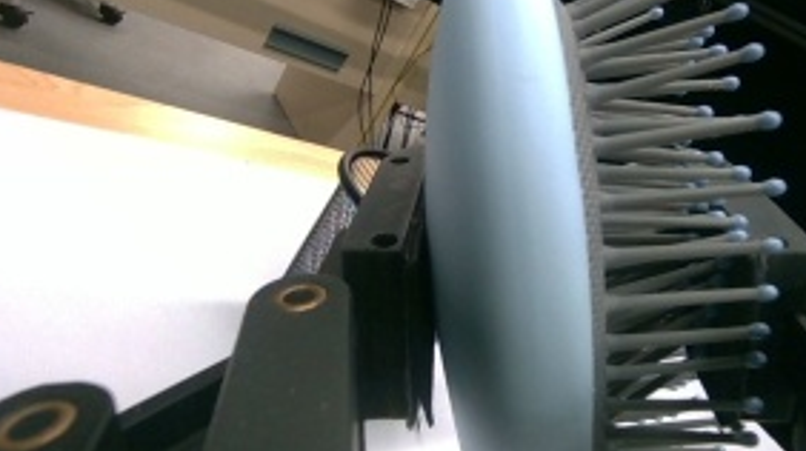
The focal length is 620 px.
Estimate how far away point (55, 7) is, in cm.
181.0
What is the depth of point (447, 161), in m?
0.075
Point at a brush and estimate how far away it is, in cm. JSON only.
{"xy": [593, 244], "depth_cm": 7.4}
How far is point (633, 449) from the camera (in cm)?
7.8
